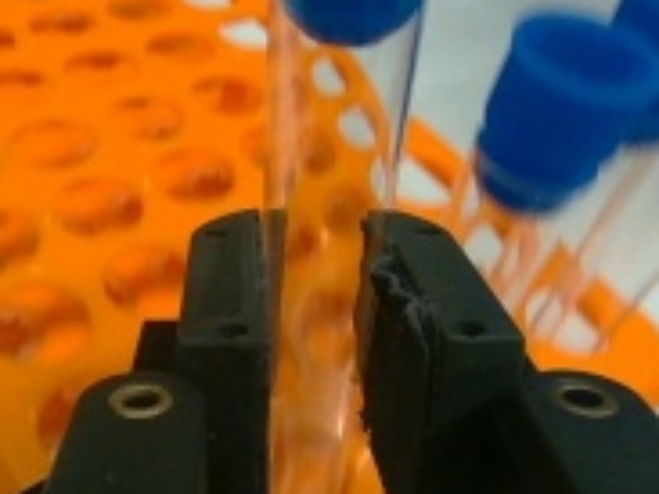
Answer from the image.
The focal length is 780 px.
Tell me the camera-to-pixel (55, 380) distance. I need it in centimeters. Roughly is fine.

12

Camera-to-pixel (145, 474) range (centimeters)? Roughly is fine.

6

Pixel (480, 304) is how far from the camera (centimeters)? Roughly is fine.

8

